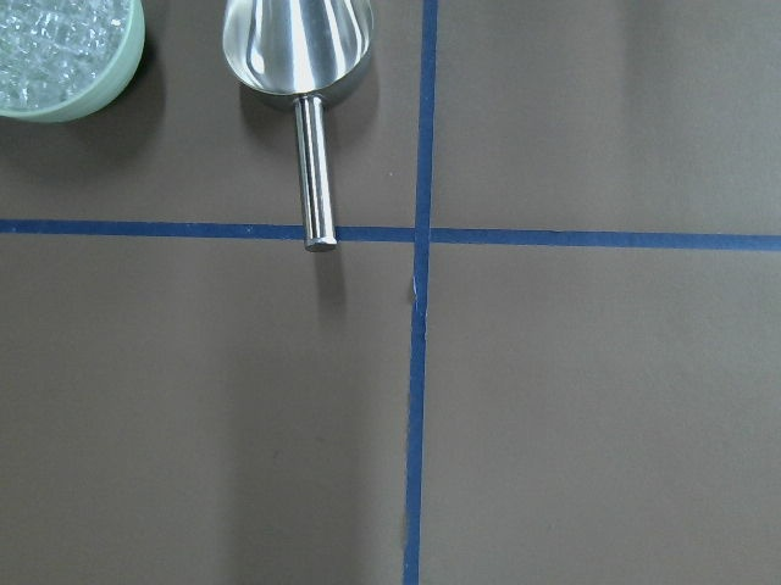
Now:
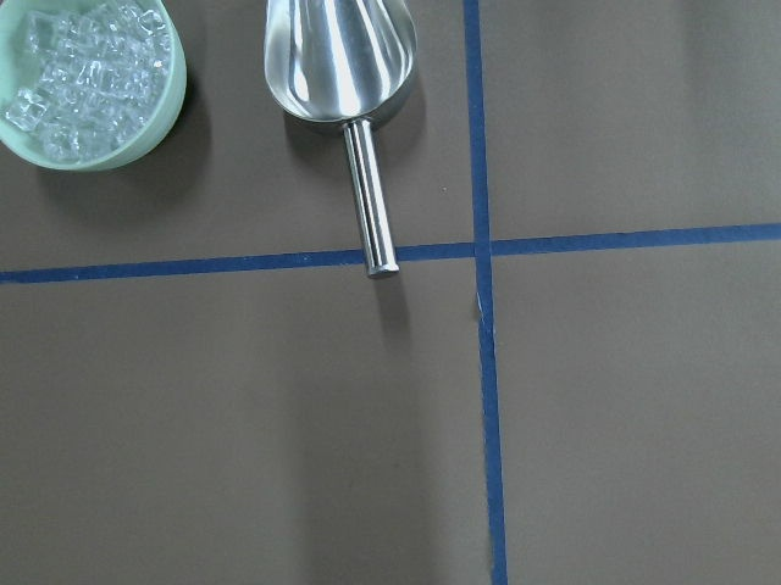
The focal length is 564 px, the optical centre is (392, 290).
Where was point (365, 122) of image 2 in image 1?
[316, 99]
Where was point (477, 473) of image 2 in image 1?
[399, 451]
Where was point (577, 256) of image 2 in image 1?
[511, 249]
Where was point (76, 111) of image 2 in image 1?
[27, 61]
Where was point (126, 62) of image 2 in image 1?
[83, 17]
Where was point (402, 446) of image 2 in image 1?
[328, 421]
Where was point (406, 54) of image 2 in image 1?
[363, 40]
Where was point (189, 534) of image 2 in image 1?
[106, 496]
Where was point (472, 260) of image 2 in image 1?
[411, 245]
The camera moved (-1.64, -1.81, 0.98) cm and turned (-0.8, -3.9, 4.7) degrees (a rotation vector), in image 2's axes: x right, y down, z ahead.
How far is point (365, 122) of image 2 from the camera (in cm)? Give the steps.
In image 1: (316, 99)
Lens distortion: small
With the camera's turn undone = (316, 99) rotated by (0.8, 3.9, -4.7) degrees = (339, 97)
Disparity in x = 339 - 365 = -26 px
Pixels from centre = 339 - 392 = -53 px
Depth = (focal length × move right - pixels from centre × move ahead) / disparity = (564 × (-1.64) - (-53) × 0.98) / (-26) = (-924.96 - (-51.94)) / (-26) = -873.02 / (-26) = 33.6 cm
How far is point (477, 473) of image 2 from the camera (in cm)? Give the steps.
In image 1: (399, 451)
Lens distortion: small
With the camera's turn undone = (399, 451) rotated by (0.8, 3.9, -4.7) degrees = (450, 440)
Disparity in y = 440 - 473 = -33 px
Pixels from centre = 440 - 290 = 150 px
Depth = (focal length × move down - pixels from centre × move ahead) / disparity = (564 × (-1.81) - 150 × 0.98) / (-33) = (-1020.84 - 147) / (-33) = -1167.84 / (-33) = 35.4 cm
